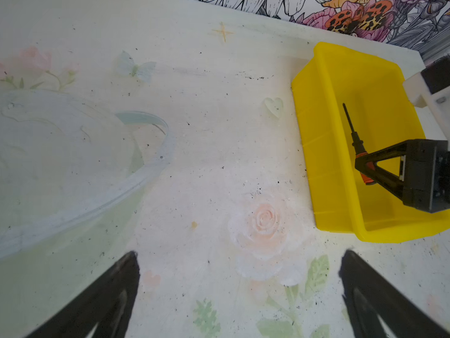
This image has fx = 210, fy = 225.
How much do I need to move up or down, in my own frame, to center the gripper on the yellow bin at (351, 77)?
Options: 29 mm down | 29 mm up
Answer: 29 mm up
For the yellow bin at (351, 77), what's the left/right correction for the gripper?
Options: 192 mm to the right | 192 mm to the left
Answer: 192 mm to the right
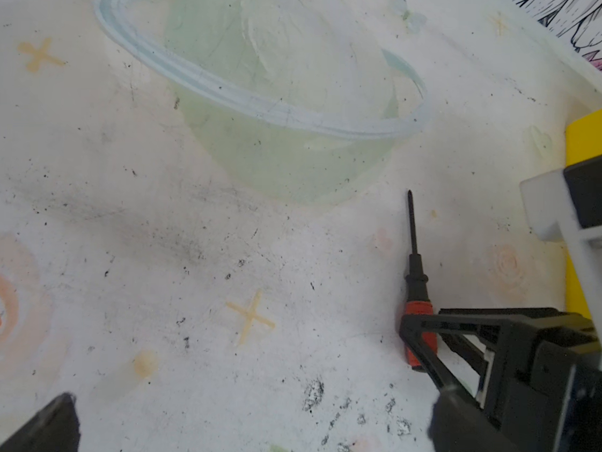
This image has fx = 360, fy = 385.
For the screwdriver at (418, 304), what's the left/right correction for the gripper?
Options: 112 mm to the left | 112 mm to the right
Answer: 112 mm to the right
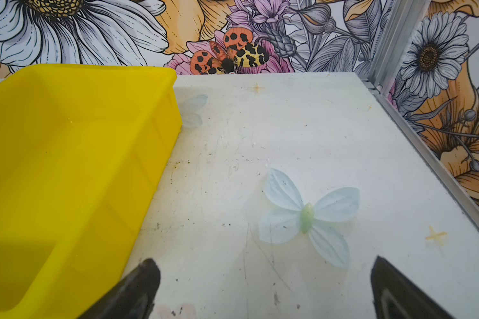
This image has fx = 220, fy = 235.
For the yellow bin at (70, 134), what's the left/right correction for the gripper?
Options: 251 mm to the left | 251 mm to the right
Answer: 251 mm to the left
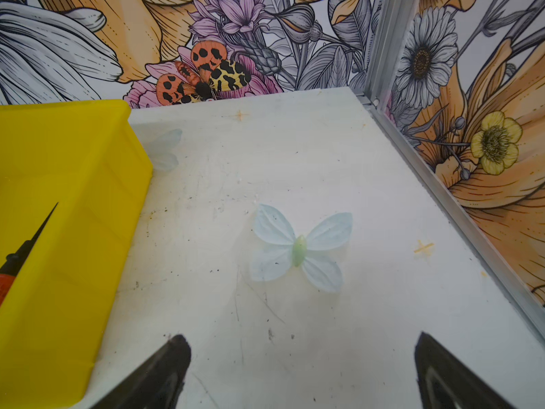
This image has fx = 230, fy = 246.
For the yellow bin at (65, 154), what's the left/right correction for the gripper?
Options: 251 mm to the right | 251 mm to the left
Answer: 251 mm to the left
